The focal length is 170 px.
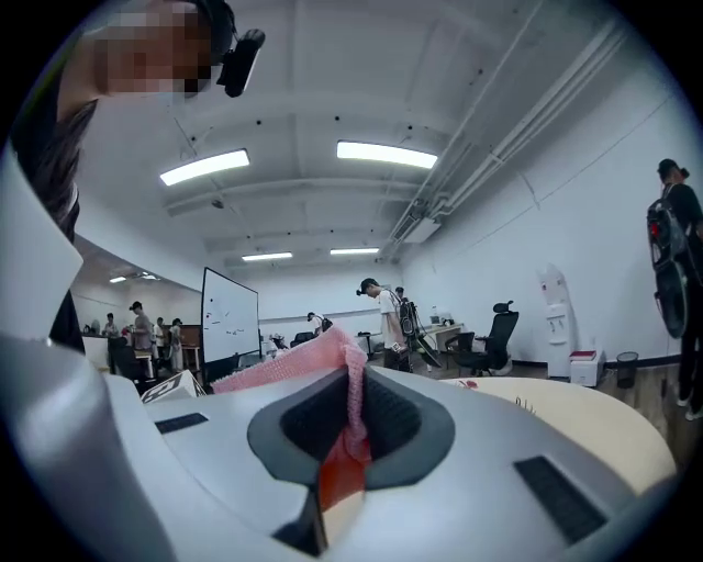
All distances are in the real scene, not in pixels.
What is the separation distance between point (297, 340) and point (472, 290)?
341.2 centimetres

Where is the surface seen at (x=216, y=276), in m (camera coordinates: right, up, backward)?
(-1.520, 0.091, -1.520)

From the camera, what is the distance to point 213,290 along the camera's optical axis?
144.6cm

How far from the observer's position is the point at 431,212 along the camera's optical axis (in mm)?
3067

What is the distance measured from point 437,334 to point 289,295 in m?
4.408

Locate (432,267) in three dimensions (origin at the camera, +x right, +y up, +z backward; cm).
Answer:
(202.3, 44.6, -410.0)

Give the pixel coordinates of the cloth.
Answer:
(289, 371)

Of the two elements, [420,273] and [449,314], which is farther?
[420,273]

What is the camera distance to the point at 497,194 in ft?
6.741

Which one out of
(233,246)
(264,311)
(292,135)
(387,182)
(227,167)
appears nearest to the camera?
(227,167)

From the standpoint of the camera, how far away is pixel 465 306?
3024 mm

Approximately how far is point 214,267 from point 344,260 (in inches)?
162.58

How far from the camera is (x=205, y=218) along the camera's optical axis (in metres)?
2.945

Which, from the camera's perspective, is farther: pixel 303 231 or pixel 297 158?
pixel 303 231

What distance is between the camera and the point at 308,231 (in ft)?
13.726

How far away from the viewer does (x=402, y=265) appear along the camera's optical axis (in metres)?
5.686

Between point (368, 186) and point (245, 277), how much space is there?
15.127 ft

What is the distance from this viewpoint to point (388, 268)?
18.918ft
